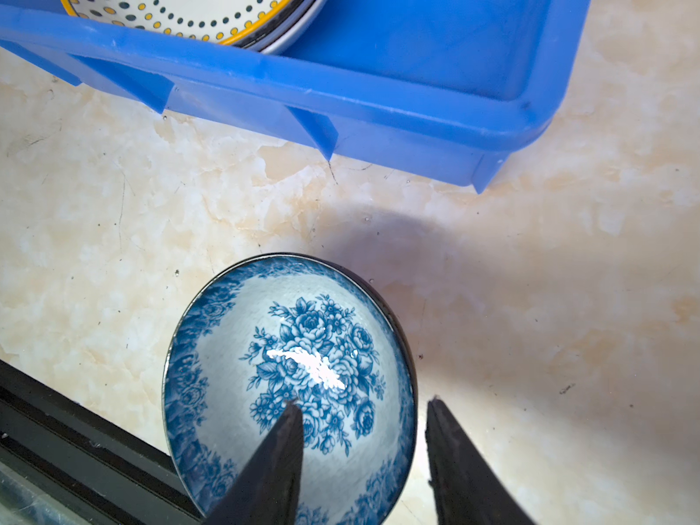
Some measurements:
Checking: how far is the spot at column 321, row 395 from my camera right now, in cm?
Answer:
Roughly 17.0 centimeters.
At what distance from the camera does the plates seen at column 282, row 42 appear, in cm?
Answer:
Roughly 17.7 centimeters.
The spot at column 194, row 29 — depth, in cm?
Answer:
Roughly 20.3 centimeters.
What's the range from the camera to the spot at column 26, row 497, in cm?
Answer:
Roughly 25.1 centimeters.
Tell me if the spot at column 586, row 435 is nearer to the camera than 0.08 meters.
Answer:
No.
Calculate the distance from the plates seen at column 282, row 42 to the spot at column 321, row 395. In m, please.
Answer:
Roughly 0.198 meters.
